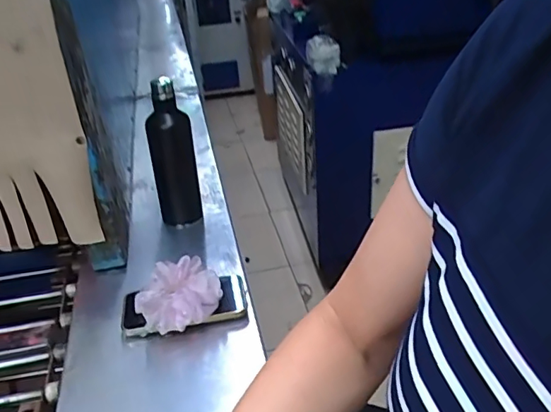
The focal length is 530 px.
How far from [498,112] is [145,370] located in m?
0.551

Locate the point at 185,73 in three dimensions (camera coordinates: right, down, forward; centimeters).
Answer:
(-32.6, -47.9, 191.6)

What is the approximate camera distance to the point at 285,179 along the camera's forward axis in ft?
8.633

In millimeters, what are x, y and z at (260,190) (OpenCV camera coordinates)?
(-73, -76, 2544)

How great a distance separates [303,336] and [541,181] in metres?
0.240

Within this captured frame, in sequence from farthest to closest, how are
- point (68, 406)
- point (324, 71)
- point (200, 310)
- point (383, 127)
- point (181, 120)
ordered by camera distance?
point (383, 127) → point (324, 71) → point (181, 120) → point (200, 310) → point (68, 406)

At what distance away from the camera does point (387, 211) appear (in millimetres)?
375

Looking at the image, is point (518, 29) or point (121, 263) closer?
point (518, 29)

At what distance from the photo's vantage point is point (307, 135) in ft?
5.855

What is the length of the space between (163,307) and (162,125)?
13.19 inches

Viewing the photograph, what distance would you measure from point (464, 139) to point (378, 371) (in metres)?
0.220

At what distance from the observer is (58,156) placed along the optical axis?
2.466 ft

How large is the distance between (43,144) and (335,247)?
1.304 meters

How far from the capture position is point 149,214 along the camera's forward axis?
1054 millimetres

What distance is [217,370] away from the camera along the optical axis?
666mm

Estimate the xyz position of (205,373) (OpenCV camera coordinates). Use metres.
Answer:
(-0.088, 0.210, 0.664)

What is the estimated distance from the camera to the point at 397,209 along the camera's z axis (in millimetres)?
362

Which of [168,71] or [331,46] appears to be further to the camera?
[168,71]

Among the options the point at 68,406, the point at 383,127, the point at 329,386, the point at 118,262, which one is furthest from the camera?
the point at 383,127

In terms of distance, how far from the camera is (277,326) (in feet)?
6.007

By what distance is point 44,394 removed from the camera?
670 millimetres

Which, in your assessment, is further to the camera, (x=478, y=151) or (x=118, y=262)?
(x=118, y=262)

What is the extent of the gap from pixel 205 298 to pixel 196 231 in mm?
233
